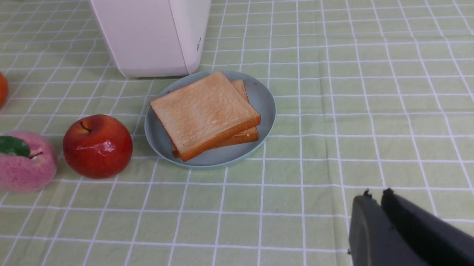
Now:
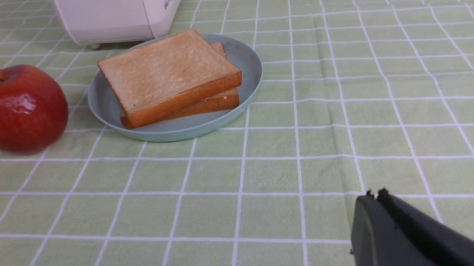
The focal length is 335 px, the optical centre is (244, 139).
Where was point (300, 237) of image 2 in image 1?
[301, 247]
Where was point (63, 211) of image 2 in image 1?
[140, 223]
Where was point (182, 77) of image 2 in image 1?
[216, 119]
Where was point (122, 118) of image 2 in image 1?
[173, 151]
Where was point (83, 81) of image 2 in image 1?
[135, 111]
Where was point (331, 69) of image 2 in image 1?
[330, 106]
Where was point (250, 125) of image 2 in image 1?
[267, 156]
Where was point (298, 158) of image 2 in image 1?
[302, 186]
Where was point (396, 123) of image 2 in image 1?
[375, 157]
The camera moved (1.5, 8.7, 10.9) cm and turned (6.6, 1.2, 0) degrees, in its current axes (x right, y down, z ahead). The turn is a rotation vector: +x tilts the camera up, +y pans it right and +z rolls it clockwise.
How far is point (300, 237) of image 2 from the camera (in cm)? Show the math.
In image 1: (301, 247)
Lens distortion: small
Without the rotation = (301, 247) rotated by (-6.6, -1.2, 0) degrees = (296, 291)
Shift in y = 291 - 237 = 54 px
Pixels from centre = 291 - 139 = 152 px
Depth = (focal length * move down - pixels from centre * move ahead) / shift = (335 * 8.7 - 152 * 10.9) / 54 = (2914.5 - 1656.8) / 54 = 1257.7 / 54 = 23.3 cm
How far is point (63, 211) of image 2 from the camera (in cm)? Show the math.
In image 1: (140, 223)
Lens distortion: small
Without the rotation = (140, 223) rotated by (-6.6, -1.2, 0) degrees = (128, 266)
Shift in x = 128 - 63 = 65 px
Pixels from centre = 128 - 244 = -116 px
Depth = (focal length * move right - pixels from centre * move ahead) / shift = (335 * 1.5 - (-116) * 10.9) / 65 = (502.5 - (-1264.4)) / 65 = 1766.9 / 65 = 27.2 cm
